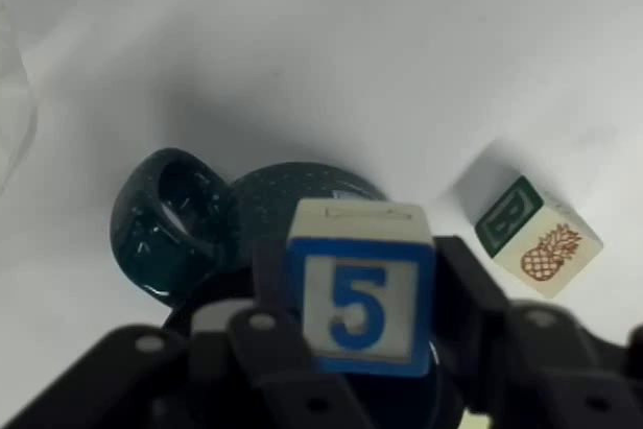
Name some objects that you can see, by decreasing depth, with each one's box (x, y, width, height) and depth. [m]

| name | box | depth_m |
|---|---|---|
| wooden pineapple block | [476, 176, 127, 121] | 0.283 |
| dark green mug | [111, 148, 274, 160] | 0.248 |

